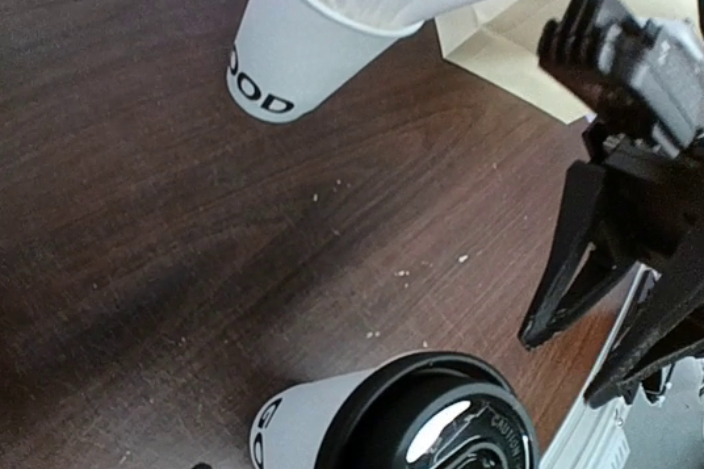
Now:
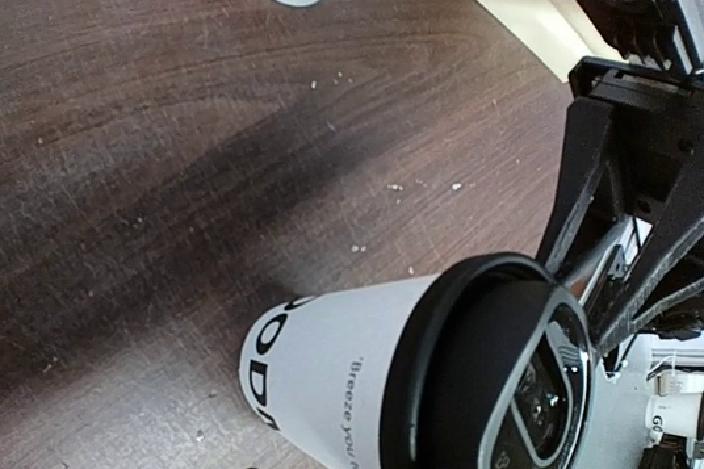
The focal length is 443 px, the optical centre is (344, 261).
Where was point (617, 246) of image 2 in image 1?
[644, 275]
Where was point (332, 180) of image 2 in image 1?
[342, 280]
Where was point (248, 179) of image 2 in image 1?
[268, 292]
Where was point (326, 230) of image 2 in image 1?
[341, 324]
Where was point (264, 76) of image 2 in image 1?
[271, 200]
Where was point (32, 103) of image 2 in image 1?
[83, 255]
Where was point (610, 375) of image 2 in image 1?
[653, 399]
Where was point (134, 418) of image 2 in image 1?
out of view
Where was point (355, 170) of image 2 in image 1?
[362, 266]
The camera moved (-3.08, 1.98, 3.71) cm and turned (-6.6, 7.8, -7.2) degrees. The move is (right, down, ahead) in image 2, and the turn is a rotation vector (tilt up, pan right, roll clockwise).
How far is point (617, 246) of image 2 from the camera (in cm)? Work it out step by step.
Same point in image 1: (644, 275)
Lens distortion: too large to triangulate
Estimated depth ≈ 51.9 cm
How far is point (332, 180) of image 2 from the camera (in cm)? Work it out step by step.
Same point in image 1: (342, 280)
Lens distortion: small
With the camera's turn undone = (342, 280) rotated by (6.6, -7.8, 7.2) degrees = (282, 225)
Disparity in x = 282 − 332 = -50 px
Pixels from centre = 282 − 344 = -62 px
Depth = (focal length × move right − pixels from centre × move ahead) ÷ disparity = (443 × (-3.08) − (-62) × 3.71) ÷ (-50) = (-1364.44 − (-230.02)) ÷ (-50) = -1134.42 ÷ (-50) = 22.7 cm
